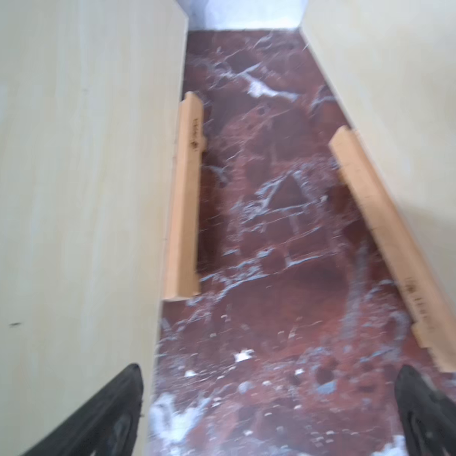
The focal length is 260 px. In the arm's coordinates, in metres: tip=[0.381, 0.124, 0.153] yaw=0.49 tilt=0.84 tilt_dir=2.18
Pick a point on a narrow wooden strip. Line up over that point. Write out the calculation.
Narrow wooden strip: at (436, 328)
Going straight down, the gripper lands at: (289, 353)
Gap right in the image: about 0.105 m
Gap up in the image: about 0.019 m
Image right, in the arm's axes = (cos(yaw), sin(yaw)) = (cos(0.49), sin(0.49)) = (0.882, 0.471)
Image up, in the arm's axes = (-sin(yaw), cos(yaw)) = (-0.471, 0.882)
Move = gap right * image right + gap up * image up = 0.105 * (0.882, 0.471) + 0.019 * (-0.471, 0.882) = (0.084, 0.066) m
New position = tip + move = (0.381, 0.124) + (0.084, 0.066) = (0.465, 0.190) m
Distance to move = sqrt(0.084^2 + 0.066^2) = 0.107 m
Lined up before moving (within 0.02 m)? 0.107 >= 0.02, so no
